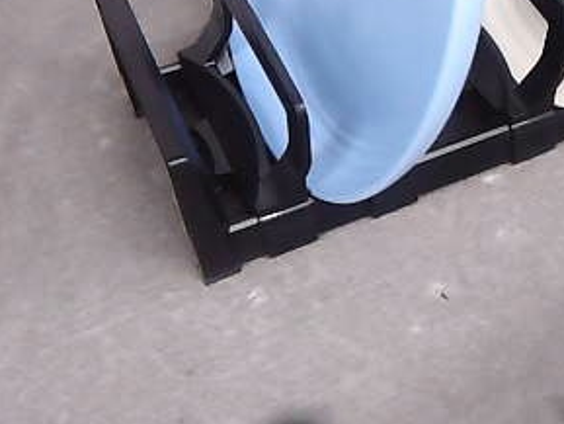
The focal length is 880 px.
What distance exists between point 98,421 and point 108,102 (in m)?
0.172

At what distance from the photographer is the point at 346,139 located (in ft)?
1.283

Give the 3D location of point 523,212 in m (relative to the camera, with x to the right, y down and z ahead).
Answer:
(0.112, 0.000, 0.401)

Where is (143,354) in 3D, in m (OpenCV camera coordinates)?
(-0.056, 0.059, 0.380)

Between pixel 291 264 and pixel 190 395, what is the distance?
7.2cm

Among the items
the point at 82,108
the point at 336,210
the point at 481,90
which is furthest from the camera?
the point at 82,108

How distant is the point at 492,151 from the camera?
41.0 cm

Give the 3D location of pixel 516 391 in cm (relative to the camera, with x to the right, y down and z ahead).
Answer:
(9.4, 7.3, 34.8)

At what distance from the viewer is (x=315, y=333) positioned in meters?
0.376

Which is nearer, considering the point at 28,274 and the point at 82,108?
the point at 28,274

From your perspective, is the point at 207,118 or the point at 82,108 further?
the point at 82,108

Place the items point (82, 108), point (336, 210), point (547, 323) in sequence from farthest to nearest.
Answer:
point (82, 108) > point (336, 210) > point (547, 323)

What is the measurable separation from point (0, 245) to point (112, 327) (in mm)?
69

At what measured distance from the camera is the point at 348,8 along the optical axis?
391mm

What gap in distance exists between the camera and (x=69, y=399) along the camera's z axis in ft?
1.221

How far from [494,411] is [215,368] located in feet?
0.377

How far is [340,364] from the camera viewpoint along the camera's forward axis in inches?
14.42

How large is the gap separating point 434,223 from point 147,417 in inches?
5.82

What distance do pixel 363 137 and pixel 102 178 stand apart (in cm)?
13.2

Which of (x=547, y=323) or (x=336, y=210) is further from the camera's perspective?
(x=336, y=210)

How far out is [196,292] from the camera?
0.396m

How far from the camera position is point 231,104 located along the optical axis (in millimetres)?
422

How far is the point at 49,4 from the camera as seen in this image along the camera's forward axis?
517 millimetres
